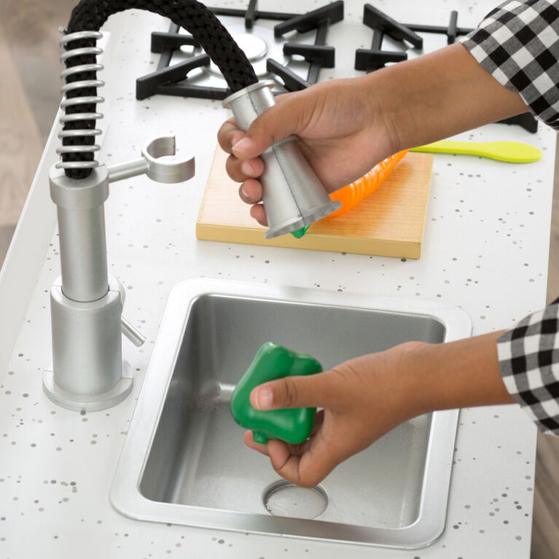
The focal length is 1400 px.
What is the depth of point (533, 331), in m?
0.76
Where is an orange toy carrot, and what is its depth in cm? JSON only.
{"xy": [364, 184], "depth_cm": 106.0}
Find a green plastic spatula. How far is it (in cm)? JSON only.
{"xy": [485, 150], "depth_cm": 114.0}
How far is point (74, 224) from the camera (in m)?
0.83
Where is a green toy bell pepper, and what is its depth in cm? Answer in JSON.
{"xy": [274, 418], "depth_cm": 83.8}
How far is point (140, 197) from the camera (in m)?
1.09
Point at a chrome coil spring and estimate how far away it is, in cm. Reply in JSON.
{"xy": [78, 100], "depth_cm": 78.6}
